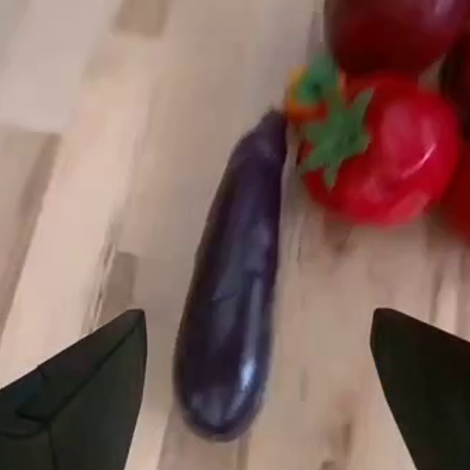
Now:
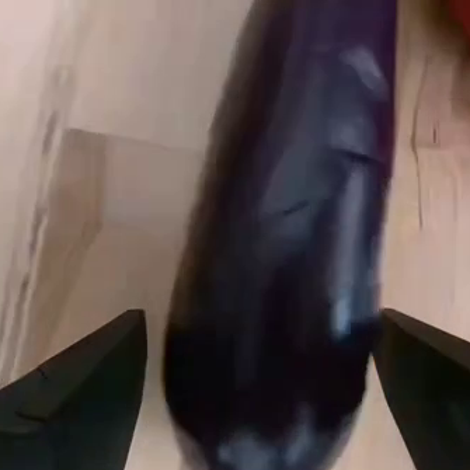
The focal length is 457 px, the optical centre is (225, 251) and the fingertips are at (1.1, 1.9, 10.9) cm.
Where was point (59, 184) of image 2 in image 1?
[111, 280]
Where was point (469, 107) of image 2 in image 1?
[329, 241]
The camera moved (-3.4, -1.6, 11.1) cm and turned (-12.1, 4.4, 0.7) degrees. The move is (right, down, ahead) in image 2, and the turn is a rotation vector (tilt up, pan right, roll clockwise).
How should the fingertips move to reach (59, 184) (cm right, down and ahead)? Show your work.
In image 1: (111, 280)
Lens distortion: small, but the shift is too small to rely on once the turn is undone
Depth by eye ≈ 11.9 cm
Right of the camera = (x − centre x) × depth / focal length = (59 − 225) × 11.9 / 457 = -4.3 cm
Down from the camera = (y − centre y) × depth / focal length = (184 − 251) × 11.9 / 457 = -1.7 cm
From the fingertips = (right, down, depth) − fingertips = (-4.3, -1.7, 11.9) − (1.1, 1.9, 10.9) = (-5.4, -3.6, 1.0) cm
Between the fingers? no
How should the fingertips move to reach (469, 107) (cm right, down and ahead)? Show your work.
In image 1: (329, 241)
Lens distortion: small
Without the rotation = (329, 241) rotated by (12.1, -4.4, -0.7) degrees = (294, 142)
Shift in x = 294 − 469 = -175 px
Pixels from centre = 294 − 225 = 69 px
Depth = (focal length × move right − pixels from centre × move ahead) / shift = (457 × (-3.4) − 69 × 11.1) / (-175) = (-1553.8 − 765.9) / (-175) = -2319.7 / (-175) = 13.3 cm
Right of the camera = (x − centre x) × depth / focal length = (469 − 225) × 13.3 / 457 = 7.1 cm
Down from the camera = (y − centre y) × depth / focal length = (107 − 251) × 13.3 / 457 = -4.2 cm
From the fingertips = (right, down, depth) − fingertips = (7.1, -4.2, 13.3) − (1.1, 1.9, 10.9) = (6.0, -6.1, 2.4) cm
Between the fingers? no
